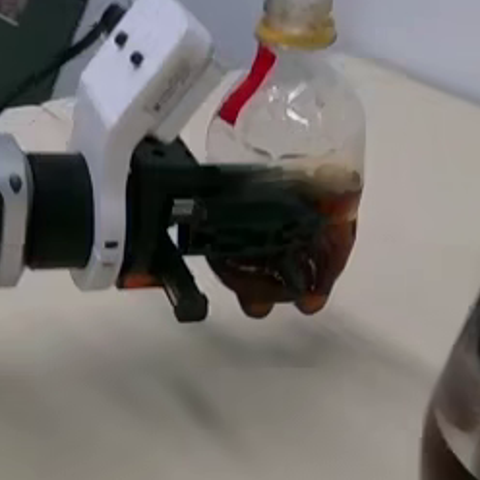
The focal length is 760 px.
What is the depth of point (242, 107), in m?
0.319
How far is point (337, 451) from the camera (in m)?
0.333
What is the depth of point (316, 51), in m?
0.312
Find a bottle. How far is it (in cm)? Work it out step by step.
Pixel: (295, 115)
Opposite edges: (208, 151), (364, 151)
Apparent span = 364 - 208 = 156 px
Real span ≈ 6.8 cm
Distance from the camera = focal length · real span / apparent span = 760 · 6.8 / 156 = 33.1 cm
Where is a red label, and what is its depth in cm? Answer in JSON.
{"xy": [264, 60], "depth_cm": 31.3}
